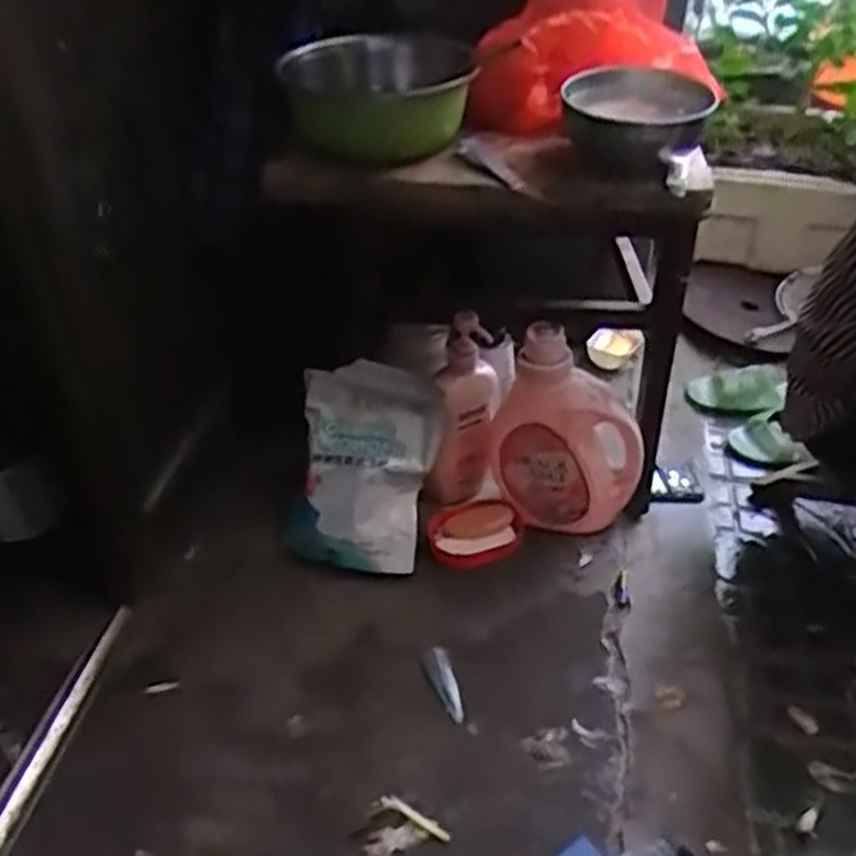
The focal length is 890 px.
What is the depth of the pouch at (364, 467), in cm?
103.5
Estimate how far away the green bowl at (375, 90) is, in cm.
87.3
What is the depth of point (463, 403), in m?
1.034
